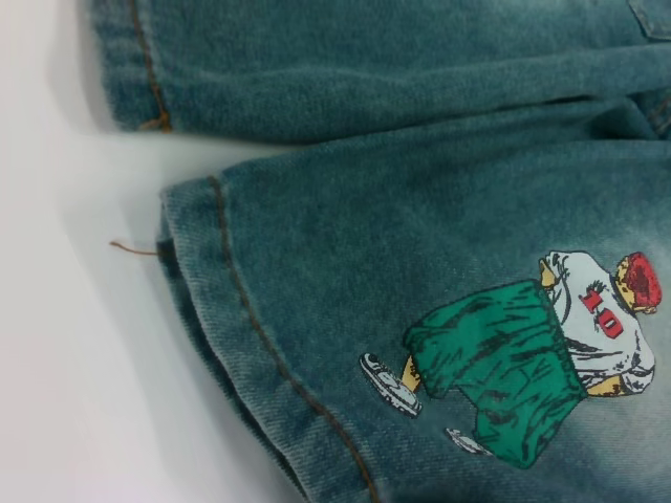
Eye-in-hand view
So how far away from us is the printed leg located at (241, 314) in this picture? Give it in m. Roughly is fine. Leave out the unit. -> 0.17
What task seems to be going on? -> Possibly folding or flattening clothes
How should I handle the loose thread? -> Snip it off rather than pulling it, so the stitching doesn't come undone.
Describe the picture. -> A blue denim garment lies on a white surface, with a cartoon figure in a red cap, white number 10 shirt and green shorts printed on one leg.
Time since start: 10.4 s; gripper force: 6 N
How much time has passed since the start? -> 10.4 seconds have passed since the start.
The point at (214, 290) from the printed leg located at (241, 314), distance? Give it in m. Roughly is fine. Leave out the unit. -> 0.01
